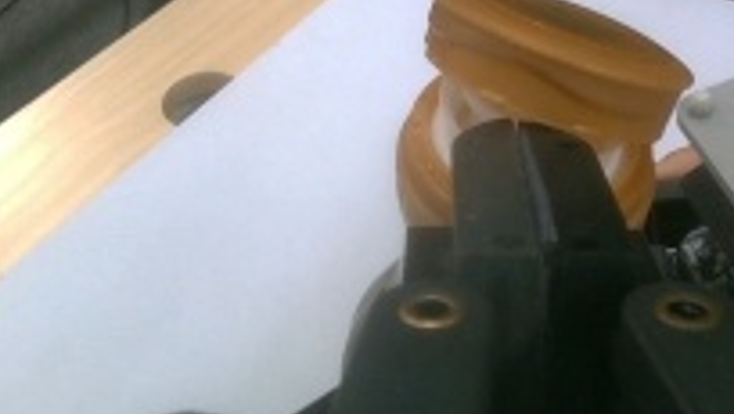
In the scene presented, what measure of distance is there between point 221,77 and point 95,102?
76 mm

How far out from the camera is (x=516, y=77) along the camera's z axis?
12.9 cm

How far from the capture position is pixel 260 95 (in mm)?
455

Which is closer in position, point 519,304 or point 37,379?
point 519,304

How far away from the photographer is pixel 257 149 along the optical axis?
1.410 feet

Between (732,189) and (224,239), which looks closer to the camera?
(732,189)

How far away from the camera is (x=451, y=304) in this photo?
0.238 feet

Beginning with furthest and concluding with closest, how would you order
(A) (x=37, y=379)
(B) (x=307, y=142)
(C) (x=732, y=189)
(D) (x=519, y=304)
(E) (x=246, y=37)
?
(E) (x=246, y=37) → (B) (x=307, y=142) → (A) (x=37, y=379) → (C) (x=732, y=189) → (D) (x=519, y=304)

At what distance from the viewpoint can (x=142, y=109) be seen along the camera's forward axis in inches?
18.98

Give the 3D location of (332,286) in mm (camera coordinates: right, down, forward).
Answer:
(-15, 37, 377)

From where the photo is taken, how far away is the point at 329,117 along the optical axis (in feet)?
1.456

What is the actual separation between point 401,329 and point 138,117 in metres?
0.436

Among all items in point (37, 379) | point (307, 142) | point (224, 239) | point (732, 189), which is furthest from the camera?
point (307, 142)

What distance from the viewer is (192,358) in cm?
35.8

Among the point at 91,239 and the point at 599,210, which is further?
the point at 91,239

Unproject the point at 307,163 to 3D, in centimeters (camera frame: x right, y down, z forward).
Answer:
(-3.1, -2.4, 42.3)

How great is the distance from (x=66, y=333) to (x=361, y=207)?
0.482 ft

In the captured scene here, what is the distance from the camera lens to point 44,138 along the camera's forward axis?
1.537 feet

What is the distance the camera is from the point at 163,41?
51.9 cm

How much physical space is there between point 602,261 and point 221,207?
1.123 feet

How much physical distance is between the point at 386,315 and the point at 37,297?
343 mm

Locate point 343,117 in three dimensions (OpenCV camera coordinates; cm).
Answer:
(-1.2, -5.1, 44.4)

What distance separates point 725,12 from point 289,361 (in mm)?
365
